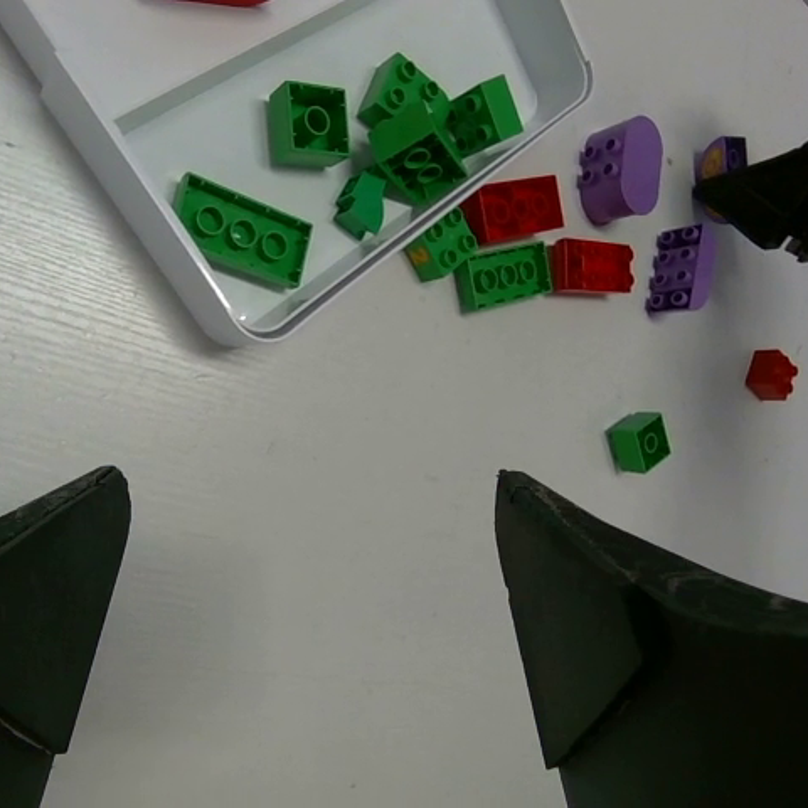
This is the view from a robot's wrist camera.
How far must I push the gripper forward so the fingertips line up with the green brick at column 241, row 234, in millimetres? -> Approximately 173 millimetres
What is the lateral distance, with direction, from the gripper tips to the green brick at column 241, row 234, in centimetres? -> 3.8 centimetres to the left
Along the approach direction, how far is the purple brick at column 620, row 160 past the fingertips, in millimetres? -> Approximately 299 millimetres
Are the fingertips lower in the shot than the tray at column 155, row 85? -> Yes
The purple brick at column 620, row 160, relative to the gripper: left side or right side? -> Right
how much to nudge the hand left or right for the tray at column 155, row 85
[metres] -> 0.074 metres to the left
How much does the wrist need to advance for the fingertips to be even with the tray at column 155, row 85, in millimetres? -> Approximately 211 millimetres
